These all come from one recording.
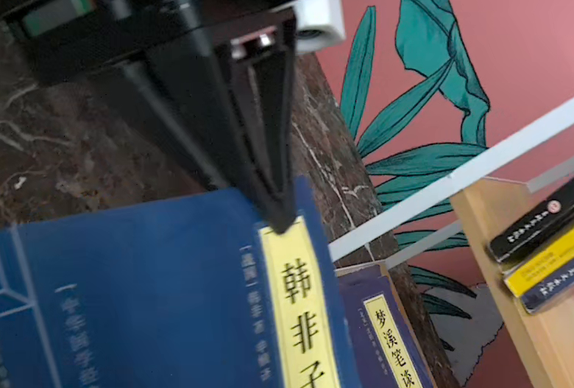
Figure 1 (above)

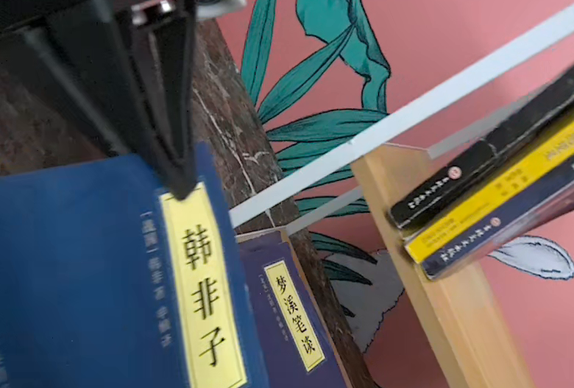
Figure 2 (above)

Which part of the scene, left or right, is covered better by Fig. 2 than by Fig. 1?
right
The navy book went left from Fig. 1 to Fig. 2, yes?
yes
